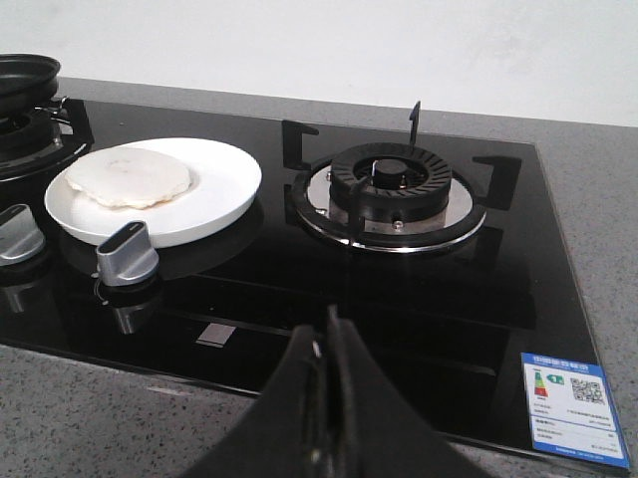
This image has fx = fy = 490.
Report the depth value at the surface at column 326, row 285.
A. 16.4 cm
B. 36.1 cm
B. 36.1 cm
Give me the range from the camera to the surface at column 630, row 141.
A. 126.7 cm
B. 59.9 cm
B. 59.9 cm
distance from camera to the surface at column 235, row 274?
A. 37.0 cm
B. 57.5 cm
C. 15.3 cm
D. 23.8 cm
A. 37.0 cm
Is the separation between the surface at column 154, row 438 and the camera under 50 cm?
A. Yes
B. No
A. Yes
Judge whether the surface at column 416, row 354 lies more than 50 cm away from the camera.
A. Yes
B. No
B. No
